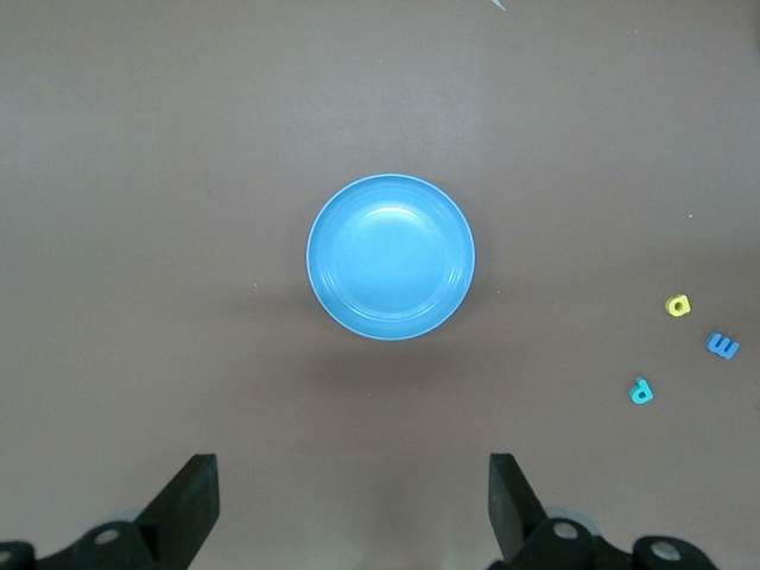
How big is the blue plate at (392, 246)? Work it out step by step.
Real span ≈ 19.7 cm
Opposite edges: (306, 256), (474, 256)
Apparent span = 474 − 306 = 168 px
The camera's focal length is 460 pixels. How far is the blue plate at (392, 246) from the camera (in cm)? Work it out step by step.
Distance = focal length × real span ÷ apparent span = 460 × 19.7 ÷ 168 = 53.9 cm
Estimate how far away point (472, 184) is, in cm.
54.8
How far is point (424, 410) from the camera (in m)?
0.606
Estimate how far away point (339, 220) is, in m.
0.547
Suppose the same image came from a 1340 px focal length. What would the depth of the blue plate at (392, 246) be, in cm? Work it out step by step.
Distance = focal length × real span ÷ apparent span = 1340 × 19.7 ÷ 168 = 157.1 cm
